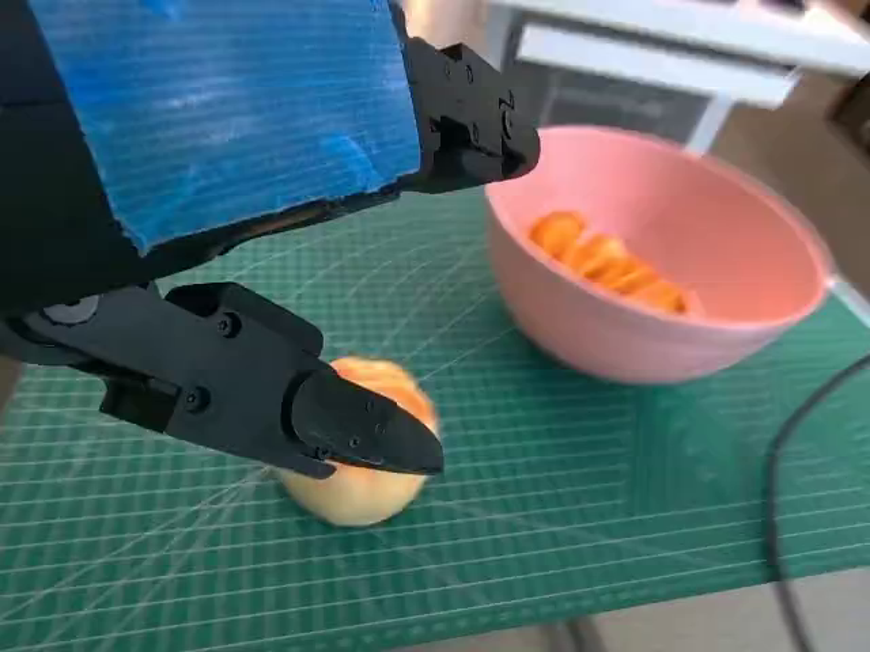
### What's the actual width across the bowl @ [679, 333]?
Roughly 5.9 inches.

### What's the distance from my viewpoint to the bun @ [362, 496]?
Roughly 8.1 inches.

### The bowl @ [679, 333] from the bun @ [362, 496], distance?
Roughly 5.8 inches.

